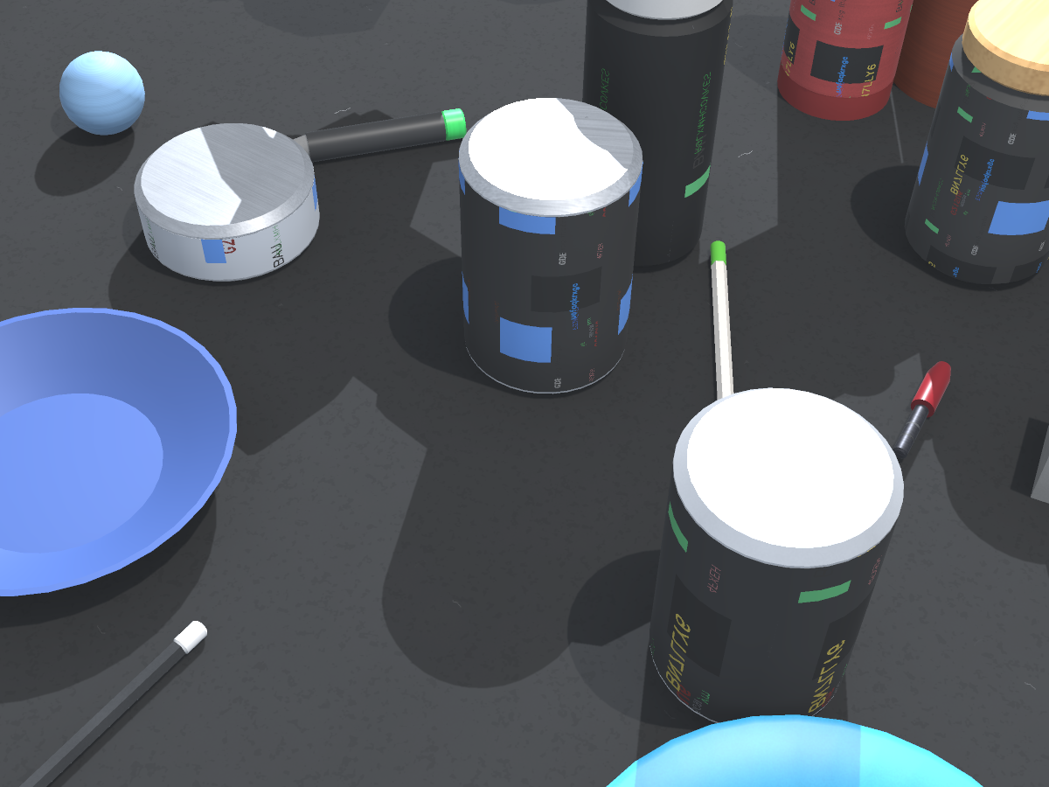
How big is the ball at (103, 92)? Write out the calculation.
Physical span: about 4.2 cm
Edges: (59, 92), (144, 92)
Span in pixels = 144 - 59 = 85 px
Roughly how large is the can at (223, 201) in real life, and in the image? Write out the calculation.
Physical span: about 8.2 cm
Edges: (139, 214), (315, 189)
Span in pixels = sqrt((315 - 139)^2 + (214 - 189)^2) = 178 px
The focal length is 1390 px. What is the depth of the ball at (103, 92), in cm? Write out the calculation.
Distance = focal length * physical span / span in pixels = 1390 * 4.2 / 85 = 68.7 cm
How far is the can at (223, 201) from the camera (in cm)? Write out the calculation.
Distance = focal length * physical span / span in pixels = 1390 * 8.2 / 178 = 64.0 cm
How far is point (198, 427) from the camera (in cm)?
58.1
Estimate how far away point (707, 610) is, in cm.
45.8
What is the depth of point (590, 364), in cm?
60.2
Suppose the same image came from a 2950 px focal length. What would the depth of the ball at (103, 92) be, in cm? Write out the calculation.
Distance = focal length * physical span / span in pixels = 2950 * 4.2 / 85 = 145.8 cm
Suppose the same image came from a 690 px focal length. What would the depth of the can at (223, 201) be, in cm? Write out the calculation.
Distance = focal length * physical span / span in pixels = 690 * 8.2 / 178 = 31.8 cm
